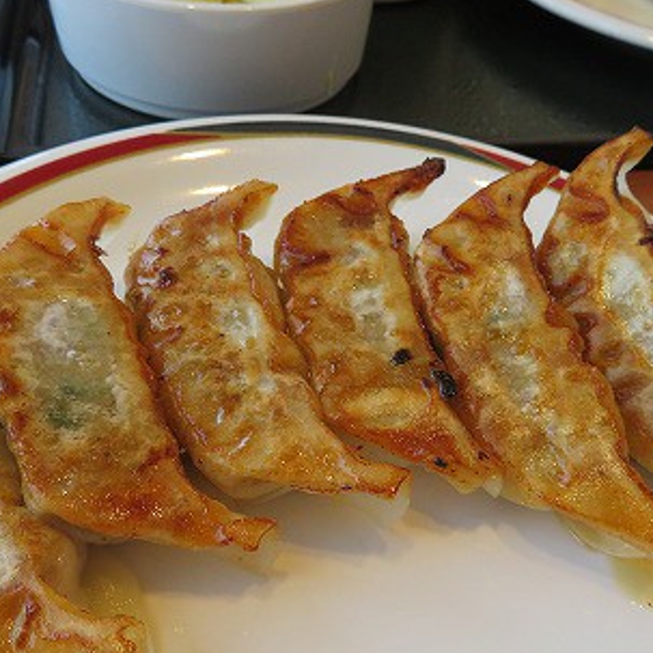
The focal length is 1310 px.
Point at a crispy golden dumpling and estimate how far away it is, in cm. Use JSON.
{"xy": [533, 376], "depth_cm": 25.7}
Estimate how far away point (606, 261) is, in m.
0.276
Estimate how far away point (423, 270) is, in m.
0.272
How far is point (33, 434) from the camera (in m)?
0.232
